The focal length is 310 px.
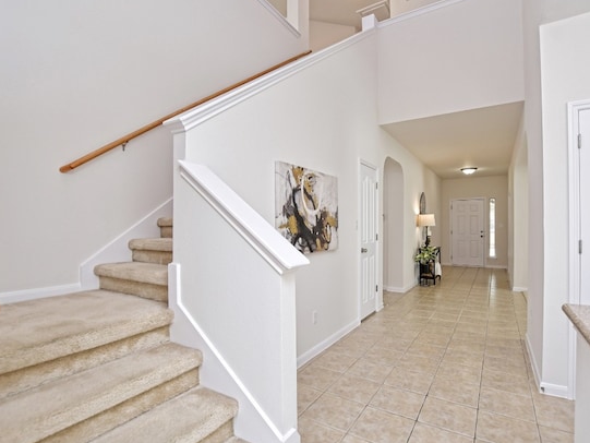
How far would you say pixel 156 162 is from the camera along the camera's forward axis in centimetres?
299

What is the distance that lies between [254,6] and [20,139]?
323 centimetres

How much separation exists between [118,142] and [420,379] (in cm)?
311

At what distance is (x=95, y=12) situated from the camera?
8.23 ft

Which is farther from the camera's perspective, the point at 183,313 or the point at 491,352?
the point at 491,352

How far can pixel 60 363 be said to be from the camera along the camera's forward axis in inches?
57.4

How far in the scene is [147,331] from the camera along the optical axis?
1.76 metres

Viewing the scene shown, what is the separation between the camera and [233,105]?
87.0 inches

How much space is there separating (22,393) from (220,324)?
32.0 inches

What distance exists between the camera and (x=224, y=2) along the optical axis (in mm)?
3636

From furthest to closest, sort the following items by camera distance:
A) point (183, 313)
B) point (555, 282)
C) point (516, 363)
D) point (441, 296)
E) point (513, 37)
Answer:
point (441, 296) → point (513, 37) → point (516, 363) → point (555, 282) → point (183, 313)

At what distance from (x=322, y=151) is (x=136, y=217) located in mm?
1826

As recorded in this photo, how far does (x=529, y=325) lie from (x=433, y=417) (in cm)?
171

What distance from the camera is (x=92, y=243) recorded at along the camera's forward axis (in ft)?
8.21

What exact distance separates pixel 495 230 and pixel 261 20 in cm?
790

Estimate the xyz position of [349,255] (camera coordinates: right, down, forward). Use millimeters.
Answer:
(649, 404, 3617)

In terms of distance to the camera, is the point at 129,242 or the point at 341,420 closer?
the point at 341,420

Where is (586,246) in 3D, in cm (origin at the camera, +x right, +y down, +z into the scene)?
(205, 17, 206)

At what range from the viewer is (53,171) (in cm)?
230

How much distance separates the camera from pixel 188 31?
3219 mm

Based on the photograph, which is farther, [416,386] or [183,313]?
[416,386]

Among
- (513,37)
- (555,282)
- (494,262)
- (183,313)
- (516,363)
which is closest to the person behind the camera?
(183,313)

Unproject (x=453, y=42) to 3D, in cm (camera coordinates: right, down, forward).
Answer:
(202, -228, 386)
